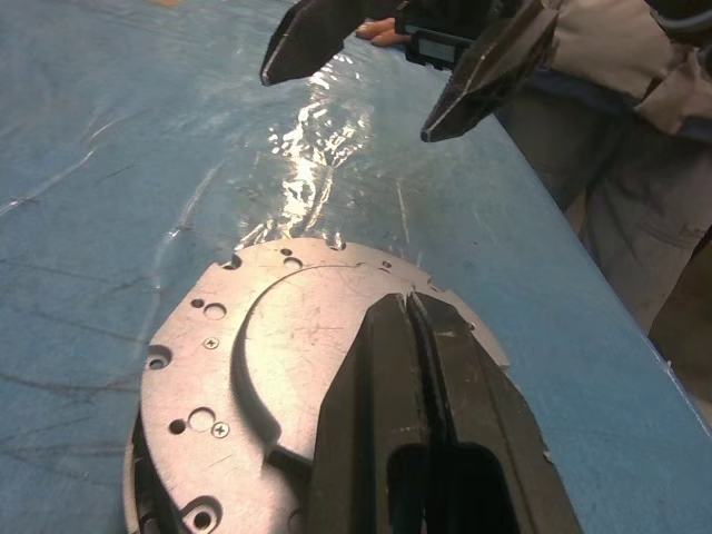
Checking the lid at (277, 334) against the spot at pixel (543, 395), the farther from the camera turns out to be the spot at pixel (543, 395).
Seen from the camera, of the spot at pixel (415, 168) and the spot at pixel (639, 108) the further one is the spot at pixel (639, 108).
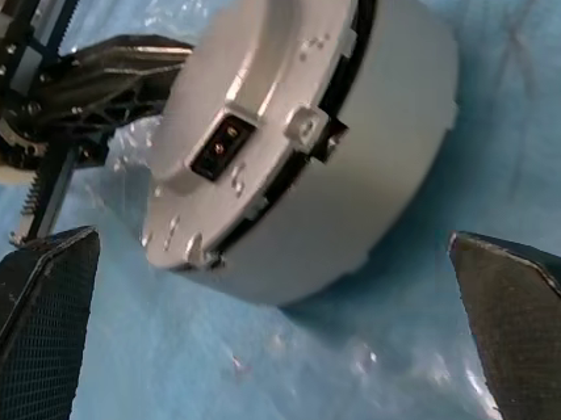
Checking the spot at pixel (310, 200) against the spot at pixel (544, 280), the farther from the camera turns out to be the spot at pixel (310, 200).
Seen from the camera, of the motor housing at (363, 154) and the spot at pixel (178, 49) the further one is the spot at pixel (178, 49).
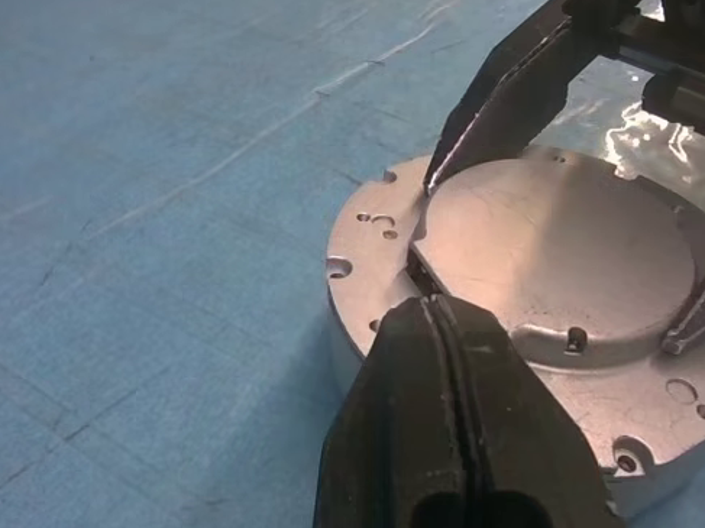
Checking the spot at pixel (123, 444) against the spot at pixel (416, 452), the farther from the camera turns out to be the spot at pixel (123, 444).
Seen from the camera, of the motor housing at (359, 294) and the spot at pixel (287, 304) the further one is the spot at pixel (287, 304).
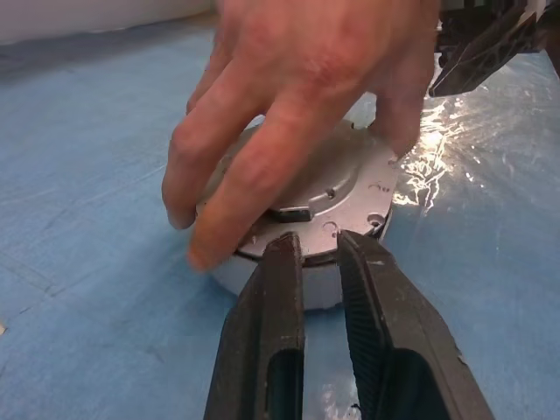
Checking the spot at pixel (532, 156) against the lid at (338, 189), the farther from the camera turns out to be the spot at pixel (532, 156).
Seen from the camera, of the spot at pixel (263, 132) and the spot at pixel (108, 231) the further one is the spot at pixel (108, 231).
